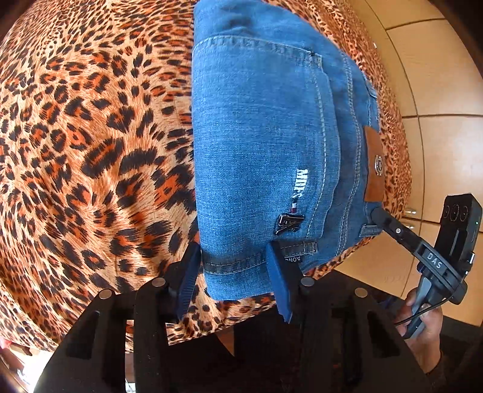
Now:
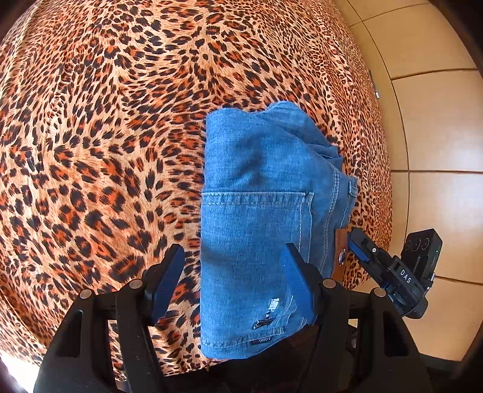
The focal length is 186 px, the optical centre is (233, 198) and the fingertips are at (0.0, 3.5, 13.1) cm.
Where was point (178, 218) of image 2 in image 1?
[168, 90]
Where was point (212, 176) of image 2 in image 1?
[202, 31]
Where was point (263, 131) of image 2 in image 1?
[250, 1]
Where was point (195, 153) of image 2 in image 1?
[185, 39]
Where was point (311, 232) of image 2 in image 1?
[332, 95]
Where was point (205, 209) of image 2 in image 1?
[195, 58]
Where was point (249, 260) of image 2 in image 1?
[254, 100]
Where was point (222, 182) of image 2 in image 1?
[211, 31]
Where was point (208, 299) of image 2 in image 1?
[203, 172]
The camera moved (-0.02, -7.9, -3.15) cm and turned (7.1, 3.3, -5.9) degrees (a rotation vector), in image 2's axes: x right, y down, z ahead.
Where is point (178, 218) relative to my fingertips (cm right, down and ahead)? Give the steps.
Match in image 1: (168, 90)
Lens distortion: too large to triangulate
Depth ~ 14.2 cm
Right of the camera = (x - centre x) * depth / focal length = (178 - 233) * 14.2 / 186 = -4.2 cm
Down from the camera = (y - centre y) * depth / focal length = (218 - 198) * 14.2 / 186 = 1.5 cm
From the fingertips = (right, down, depth) - fingertips = (-4.2, 1.5, 14.2) - (0.0, 3.5, 13.1) = (-4.2, -2.0, 1.1) cm
If I closed now, would that point be between the fingertips? no
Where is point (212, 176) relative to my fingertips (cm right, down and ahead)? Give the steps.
Match in image 1: (202, 31)
Lens distortion: too large to triangulate
Depth ~ 12.0 cm
Right of the camera = (x - centre x) * depth / focal length = (212 - 233) * 12.0 / 186 = -1.4 cm
Down from the camera = (y - centre y) * depth / focal length = (176 - 198) * 12.0 / 186 = -1.4 cm
From the fingertips = (right, down, depth) - fingertips = (-1.4, -1.4, 12.0) - (0.0, 3.5, 13.1) = (-1.4, -4.9, -1.1) cm
If I closed now, would that point be between the fingertips? no
